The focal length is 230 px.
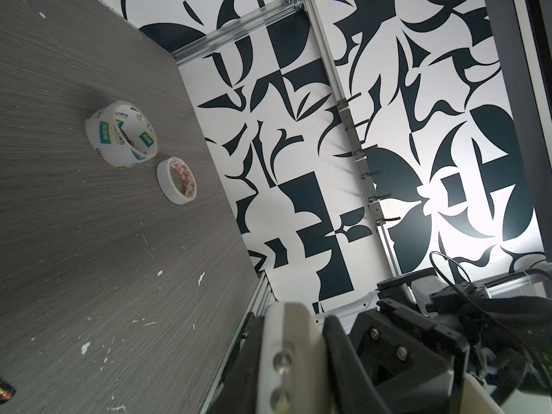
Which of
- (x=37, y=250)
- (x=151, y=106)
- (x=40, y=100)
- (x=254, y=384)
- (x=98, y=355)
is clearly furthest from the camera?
(x=151, y=106)

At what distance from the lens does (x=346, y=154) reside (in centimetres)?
74.3

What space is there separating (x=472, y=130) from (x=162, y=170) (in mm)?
877

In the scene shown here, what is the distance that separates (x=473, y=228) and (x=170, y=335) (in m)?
0.890

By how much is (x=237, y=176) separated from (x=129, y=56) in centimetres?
40.7

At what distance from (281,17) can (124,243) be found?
0.735m

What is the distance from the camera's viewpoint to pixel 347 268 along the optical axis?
2.662ft

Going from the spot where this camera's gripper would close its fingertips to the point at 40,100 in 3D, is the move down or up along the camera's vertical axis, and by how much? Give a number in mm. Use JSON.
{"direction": "up", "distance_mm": 172}

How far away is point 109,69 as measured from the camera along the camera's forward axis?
438 millimetres

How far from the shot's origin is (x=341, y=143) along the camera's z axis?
740 mm

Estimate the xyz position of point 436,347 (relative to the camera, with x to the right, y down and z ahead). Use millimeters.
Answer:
(112, 91, 155)

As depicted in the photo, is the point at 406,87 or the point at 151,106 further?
the point at 406,87

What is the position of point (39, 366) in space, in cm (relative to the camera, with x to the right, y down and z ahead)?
(-21.5, 13.6, 23.7)

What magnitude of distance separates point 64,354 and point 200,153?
50.8 centimetres

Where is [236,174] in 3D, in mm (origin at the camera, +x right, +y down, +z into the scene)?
(-130, -109, 811)

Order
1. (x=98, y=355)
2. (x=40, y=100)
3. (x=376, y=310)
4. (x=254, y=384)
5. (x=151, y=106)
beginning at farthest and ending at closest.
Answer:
(x=151, y=106), (x=40, y=100), (x=98, y=355), (x=376, y=310), (x=254, y=384)

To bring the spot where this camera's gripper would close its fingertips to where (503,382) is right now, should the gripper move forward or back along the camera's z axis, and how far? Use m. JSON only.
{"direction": "forward", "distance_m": 0.071}

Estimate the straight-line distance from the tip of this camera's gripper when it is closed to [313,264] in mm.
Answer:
759

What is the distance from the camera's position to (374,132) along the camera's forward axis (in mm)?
717

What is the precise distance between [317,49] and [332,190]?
423 millimetres

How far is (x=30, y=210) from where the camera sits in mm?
265

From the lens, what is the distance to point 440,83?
2.182ft

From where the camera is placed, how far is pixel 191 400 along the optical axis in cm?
38.4

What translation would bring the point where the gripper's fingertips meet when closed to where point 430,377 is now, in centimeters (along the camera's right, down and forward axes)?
(8.1, 4.3, 3.2)

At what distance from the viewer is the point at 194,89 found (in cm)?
78.4

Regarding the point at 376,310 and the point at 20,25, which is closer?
the point at 376,310

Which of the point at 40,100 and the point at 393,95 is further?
the point at 393,95
